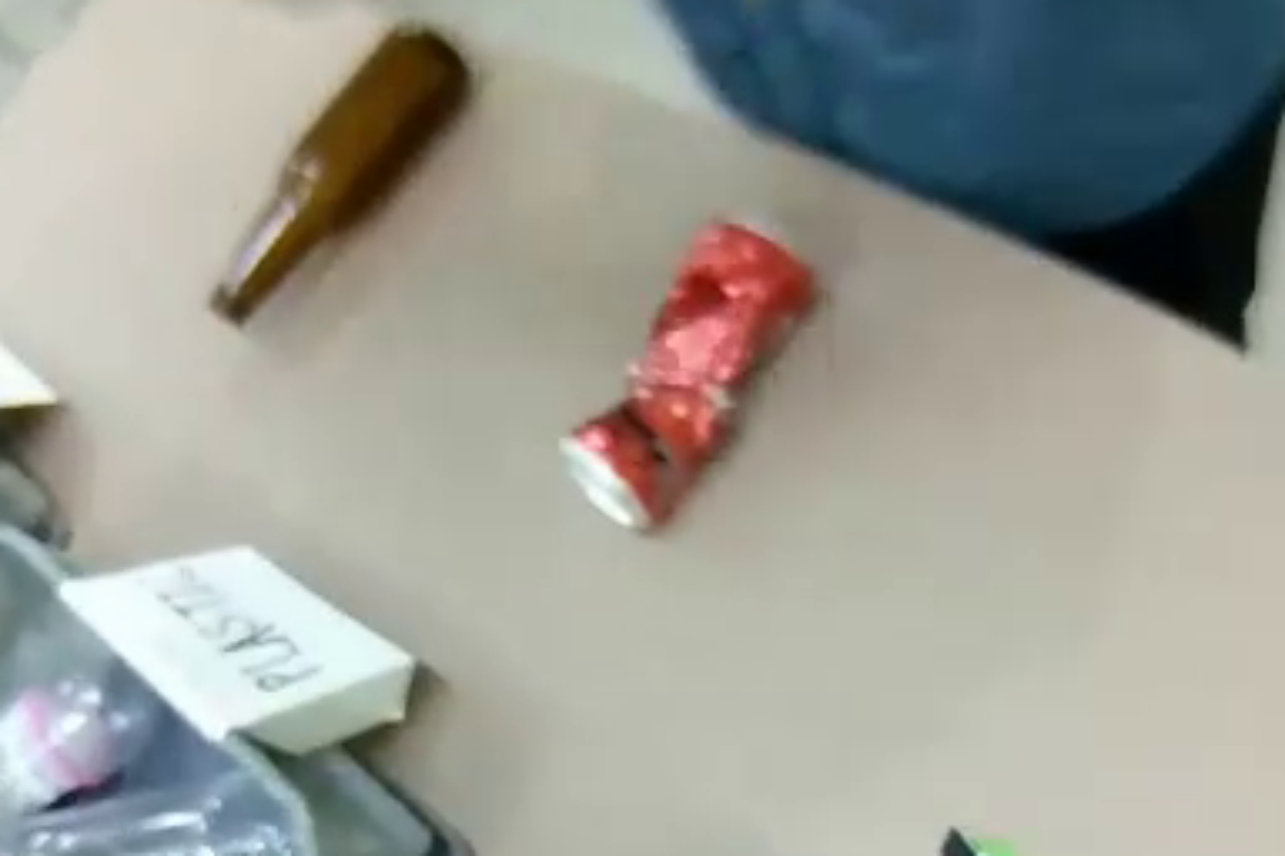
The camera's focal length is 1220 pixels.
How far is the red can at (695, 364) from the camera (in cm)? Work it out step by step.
True size ≈ 13.2 cm
Opposite edges: (604, 508), (775, 241)
Size in the image = sqrt((775 - 604)^2 + (508 - 241)^2) = 317 px
Distance from the camera = focal length * true size / size in the image = 1220 * 13.2 / 317 = 50.8 cm
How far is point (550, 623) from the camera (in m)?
0.516
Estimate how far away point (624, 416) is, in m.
0.485
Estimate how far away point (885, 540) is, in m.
0.467
